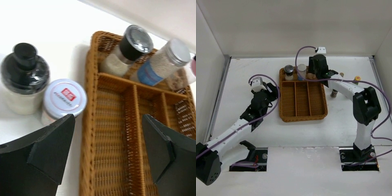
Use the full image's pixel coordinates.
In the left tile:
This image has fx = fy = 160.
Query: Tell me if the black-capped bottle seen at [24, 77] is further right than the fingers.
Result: No
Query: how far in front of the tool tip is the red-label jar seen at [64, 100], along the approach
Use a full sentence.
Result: The fingertips would come level with the red-label jar seen at [64, 100] after a forward move of 6.4cm.
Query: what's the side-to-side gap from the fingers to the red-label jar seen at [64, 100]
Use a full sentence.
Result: The side offset from the fingertips to the red-label jar seen at [64, 100] works out to 6.6cm left.
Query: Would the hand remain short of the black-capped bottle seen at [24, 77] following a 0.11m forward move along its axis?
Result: No
